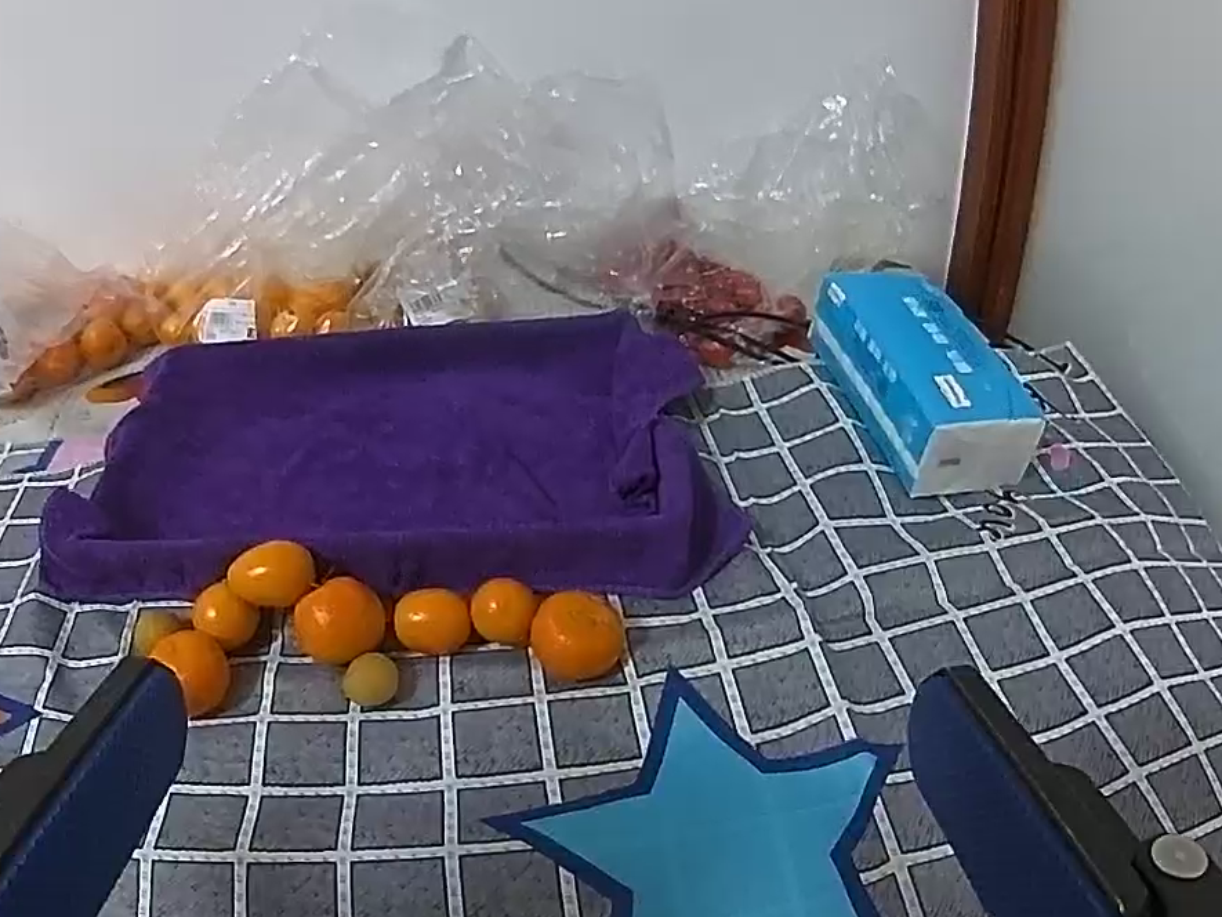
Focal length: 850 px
Prompt: how far away is the blue tissue pack at (x=927, y=385) from the camera in this shot
A. 8.2 inches
B. 36.9 inches
C. 17.4 inches
D. 78.3 inches
Response: C.

Prompt: In this image, is the large orange at (x=573, y=629) narrower than 0.91 inches?
A. Yes
B. No
Response: B.

Prompt: How far is the large orange at (x=573, y=629) from where the picture was taken?
A. 29.4 inches
B. 14.5 inches
Response: B.

